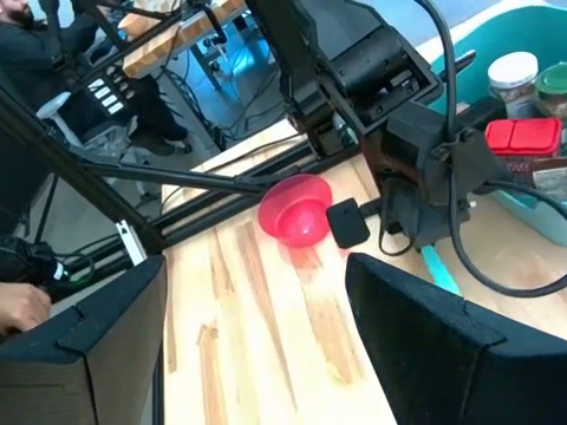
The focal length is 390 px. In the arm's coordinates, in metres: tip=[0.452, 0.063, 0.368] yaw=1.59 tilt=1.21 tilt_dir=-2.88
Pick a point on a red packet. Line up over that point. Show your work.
Red packet: pixel (521, 135)
Going straight down, the gripper lands: below the image
Gap right in the image: about 0.180 m
Gap up in the image: about 0.284 m
Image right, in the arm's axes = (cos(yaw), sin(yaw)) = (cos(1.59), sin(1.59)) = (-0.019, 1.000)
Image up, in the arm's axes = (-sin(yaw), cos(yaw)) = (-1.000, -0.019)
Move = gap right * image right + gap up * image up = 0.180 * (-0.019, 1.000) + 0.284 * (-1.000, -0.019) = (-0.287, 0.175) m
Goal = tip + move = (0.452, 0.063) + (-0.287, 0.175) = (0.165, 0.238) m
Length of the move = sqrt((-0.287)^2 + 0.175^2) = 0.336 m
Lined up before moving (within 0.02 m)? 0.336 >= 0.02, so no
